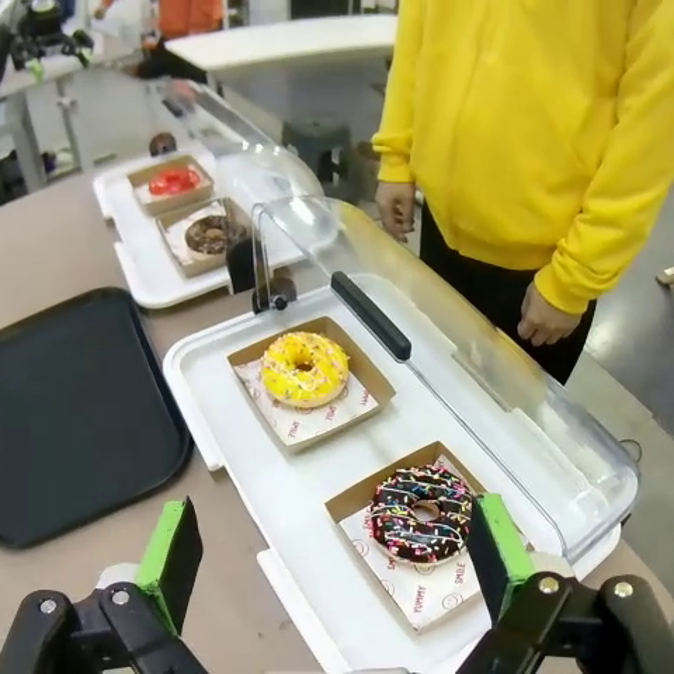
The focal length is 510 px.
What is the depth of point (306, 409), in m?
0.529
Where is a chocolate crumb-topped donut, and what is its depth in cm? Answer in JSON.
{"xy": [207, 235], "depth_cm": 71.8}
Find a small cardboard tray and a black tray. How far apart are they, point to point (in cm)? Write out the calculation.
Small cardboard tray: at (298, 428), depth ≈ 51.4 cm
Black tray: at (76, 428), depth ≈ 50.3 cm
Gap across the image ≈ 25.5 cm
Depth gap = 51.4 − 50.3 = 1.1 cm
Total distance = √(gap across the image² + depth gap²) = √(25.5² + 1.1²) = 25.5 cm
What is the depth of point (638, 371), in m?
1.696
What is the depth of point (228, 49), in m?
1.627
